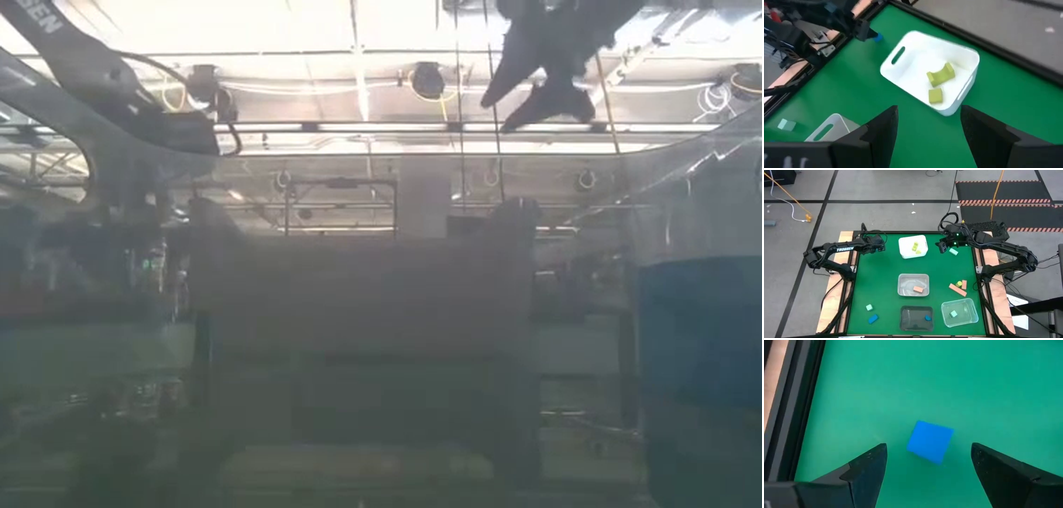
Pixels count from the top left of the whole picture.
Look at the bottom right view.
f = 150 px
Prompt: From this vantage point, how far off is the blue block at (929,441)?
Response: 13.0 cm

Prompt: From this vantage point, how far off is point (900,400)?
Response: 14.1 cm

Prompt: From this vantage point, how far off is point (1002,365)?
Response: 14.9 cm

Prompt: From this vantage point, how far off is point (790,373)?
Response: 12.8 cm

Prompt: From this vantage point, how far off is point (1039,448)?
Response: 13.9 cm

